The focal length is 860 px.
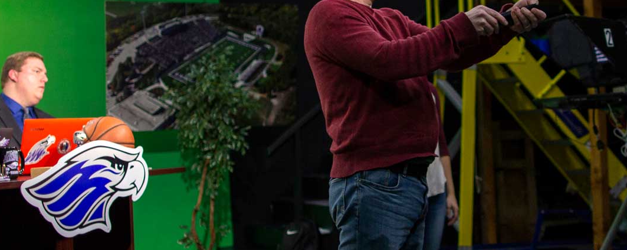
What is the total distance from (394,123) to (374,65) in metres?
0.21

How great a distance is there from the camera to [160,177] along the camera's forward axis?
6831mm

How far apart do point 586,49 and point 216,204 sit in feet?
12.4

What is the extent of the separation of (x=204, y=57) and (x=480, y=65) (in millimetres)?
2126

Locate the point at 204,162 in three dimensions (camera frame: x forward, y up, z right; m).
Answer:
(6.54, -0.29, -0.81)

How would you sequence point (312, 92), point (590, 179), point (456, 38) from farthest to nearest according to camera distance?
point (312, 92) → point (590, 179) → point (456, 38)

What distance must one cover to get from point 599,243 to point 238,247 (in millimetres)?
2958

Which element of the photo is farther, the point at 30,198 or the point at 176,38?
the point at 176,38

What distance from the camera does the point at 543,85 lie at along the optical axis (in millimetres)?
6075

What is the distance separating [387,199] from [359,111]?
0.79ft

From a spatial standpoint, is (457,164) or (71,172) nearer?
(71,172)

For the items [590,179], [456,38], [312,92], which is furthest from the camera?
[312,92]

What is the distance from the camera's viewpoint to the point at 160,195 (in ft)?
22.6

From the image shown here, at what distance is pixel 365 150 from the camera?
88.7 inches

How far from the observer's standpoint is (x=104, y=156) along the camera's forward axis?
2.91 metres

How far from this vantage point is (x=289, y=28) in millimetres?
7000

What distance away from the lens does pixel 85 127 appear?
10.6ft

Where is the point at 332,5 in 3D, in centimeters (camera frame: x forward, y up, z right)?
(226, 31, 5)

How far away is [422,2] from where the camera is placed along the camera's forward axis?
7268 millimetres

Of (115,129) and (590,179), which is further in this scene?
(590,179)

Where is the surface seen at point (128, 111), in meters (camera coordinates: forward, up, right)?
(6.58, 0.10, -1.37)

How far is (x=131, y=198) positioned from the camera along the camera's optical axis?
340cm

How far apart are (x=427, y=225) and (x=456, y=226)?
353 centimetres
